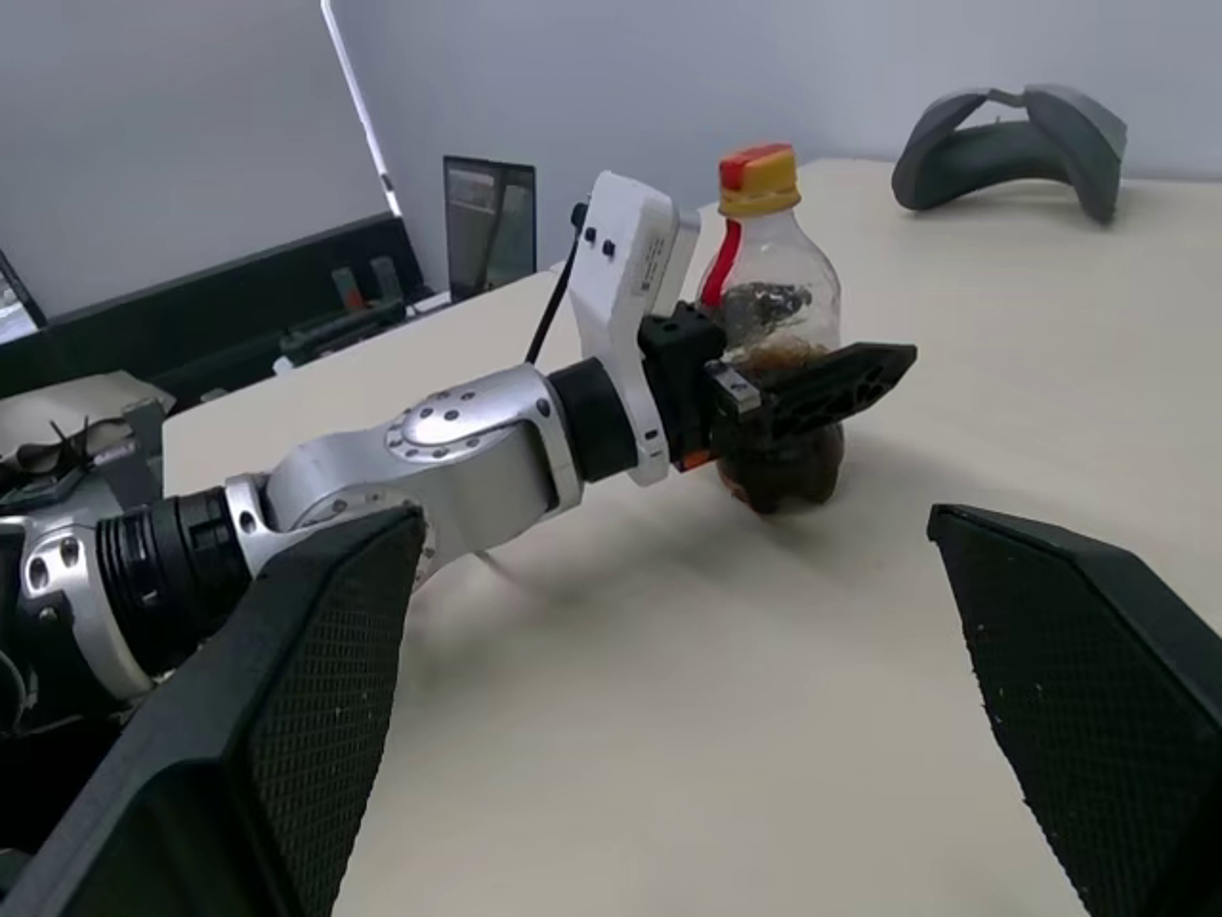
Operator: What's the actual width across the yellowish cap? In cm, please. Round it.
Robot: 3 cm.
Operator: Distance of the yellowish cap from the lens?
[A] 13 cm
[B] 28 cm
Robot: [B]
